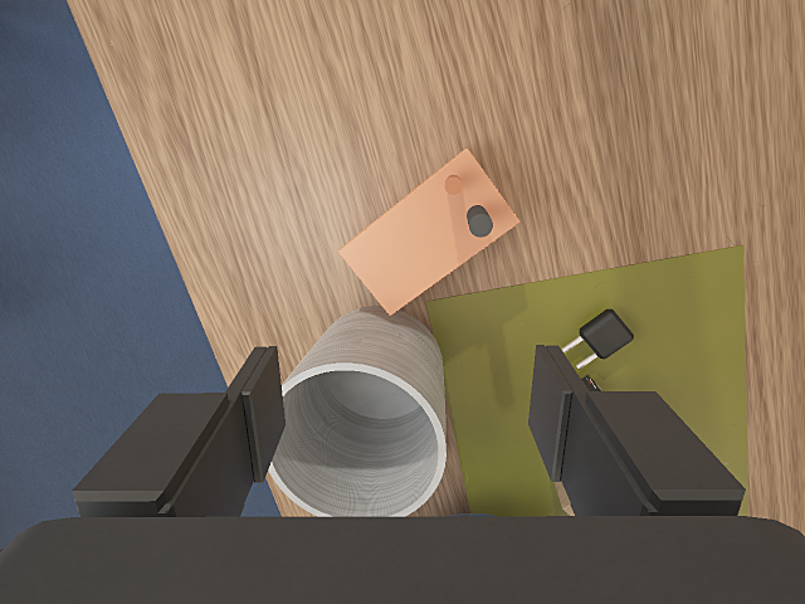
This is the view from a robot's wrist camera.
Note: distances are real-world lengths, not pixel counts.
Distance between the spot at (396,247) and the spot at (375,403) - 157 mm
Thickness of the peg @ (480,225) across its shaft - 14 mm
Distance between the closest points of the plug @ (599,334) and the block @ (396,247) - 106 mm
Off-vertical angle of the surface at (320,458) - 2°
